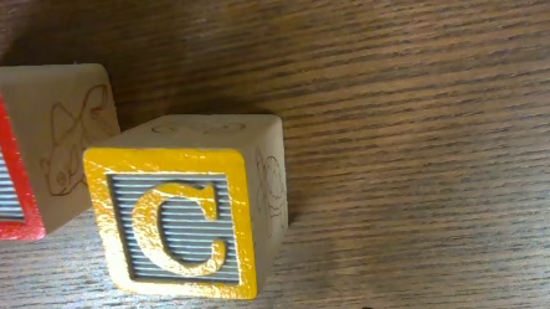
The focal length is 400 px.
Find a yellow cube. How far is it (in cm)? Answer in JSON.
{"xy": [188, 175], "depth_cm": 6.9}
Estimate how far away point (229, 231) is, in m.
0.072
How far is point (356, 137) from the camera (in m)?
0.094
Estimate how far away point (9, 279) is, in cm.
12.1
